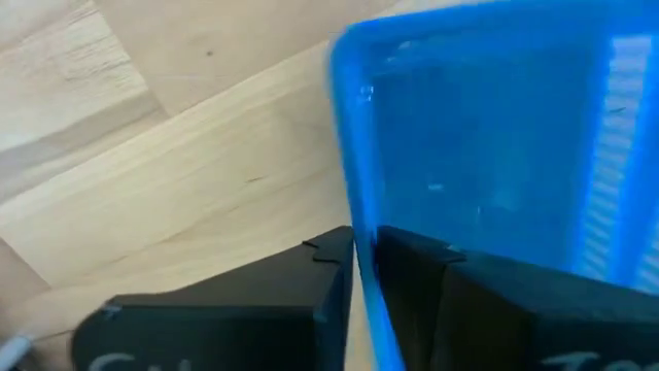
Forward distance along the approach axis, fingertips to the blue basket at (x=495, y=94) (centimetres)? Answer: Estimated 3.4 centimetres.
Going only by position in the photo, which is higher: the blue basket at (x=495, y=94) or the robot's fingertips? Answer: In the photo, the blue basket at (x=495, y=94) appears higher than the robot's fingertips.
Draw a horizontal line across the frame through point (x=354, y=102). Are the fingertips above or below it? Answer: The fingertips appear below point (x=354, y=102) in the frame.
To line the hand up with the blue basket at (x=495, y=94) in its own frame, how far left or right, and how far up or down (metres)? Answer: You'd move 0.052 metres to the right and 0.046 metres up.
